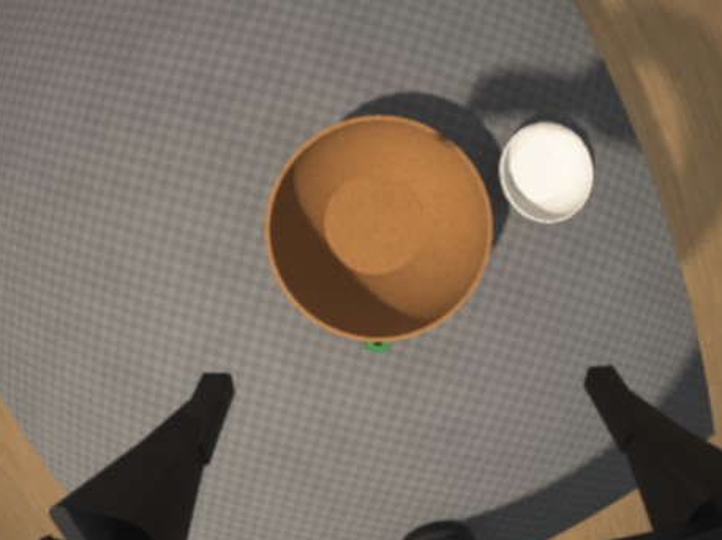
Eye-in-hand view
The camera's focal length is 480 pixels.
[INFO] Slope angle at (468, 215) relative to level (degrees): 66 deg
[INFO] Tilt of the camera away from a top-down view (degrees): 10 deg
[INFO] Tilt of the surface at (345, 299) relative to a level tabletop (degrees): 56 deg
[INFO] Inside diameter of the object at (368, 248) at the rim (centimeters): 15.8 cm
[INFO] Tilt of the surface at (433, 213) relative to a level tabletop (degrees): 45 deg
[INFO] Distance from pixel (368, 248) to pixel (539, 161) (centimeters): 17.0 cm
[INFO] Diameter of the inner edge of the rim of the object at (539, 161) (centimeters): 8.2 cm
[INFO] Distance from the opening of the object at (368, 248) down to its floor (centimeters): 6.8 cm
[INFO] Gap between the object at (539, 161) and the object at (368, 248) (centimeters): 3.2 cm
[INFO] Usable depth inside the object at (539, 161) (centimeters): 2.8 cm
